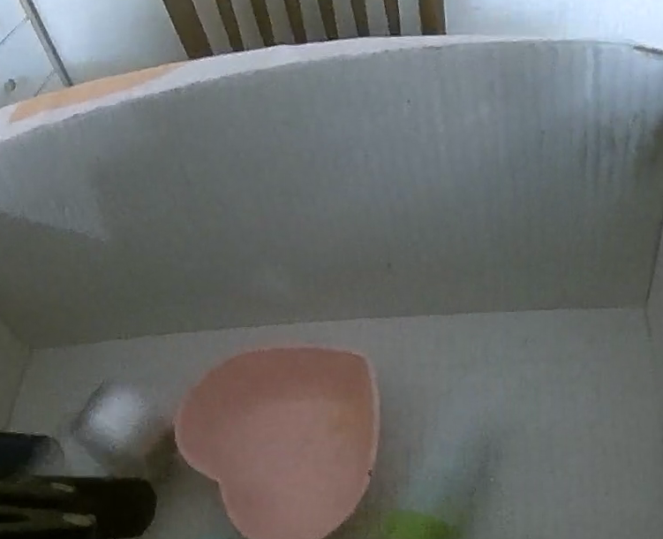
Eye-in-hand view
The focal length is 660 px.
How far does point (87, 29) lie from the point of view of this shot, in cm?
It's roughly 117 cm from the lens.

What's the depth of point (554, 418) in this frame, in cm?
Roughly 20 cm.

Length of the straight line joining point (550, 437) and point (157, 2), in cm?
About 114 cm, straight-line.

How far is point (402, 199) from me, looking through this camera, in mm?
Depth: 206 mm.

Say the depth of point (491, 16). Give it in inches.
Approximately 41 in.

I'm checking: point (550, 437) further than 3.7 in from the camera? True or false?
True.

